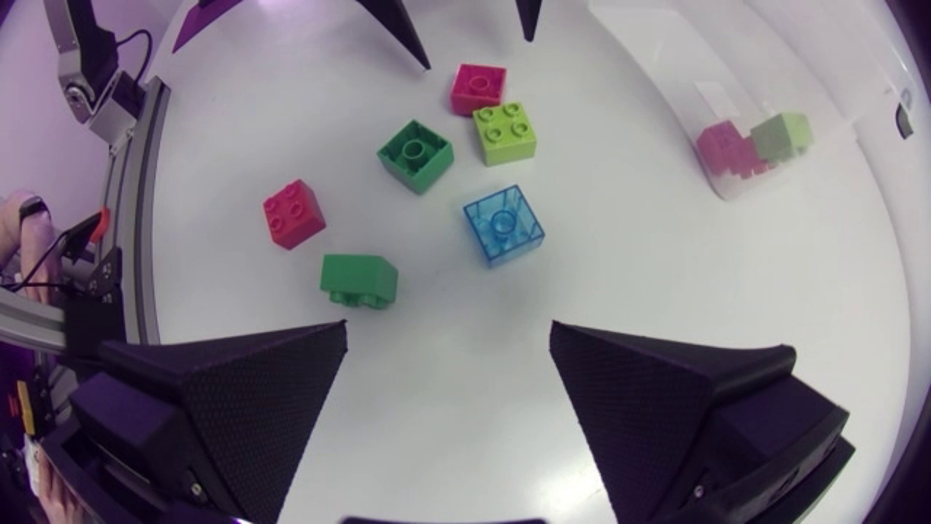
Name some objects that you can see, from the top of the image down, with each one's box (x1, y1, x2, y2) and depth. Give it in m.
red toy brick: [451, 64, 506, 116], 0.199 m
green toy brick: [473, 102, 537, 166], 0.184 m
green toy brick: [378, 121, 454, 195], 0.183 m
red toy brick: [695, 121, 743, 176], 0.162 m
red toy brick: [263, 179, 326, 250], 0.183 m
translucent blue toy brick: [464, 185, 546, 268], 0.166 m
green toy brick: [320, 255, 399, 309], 0.155 m

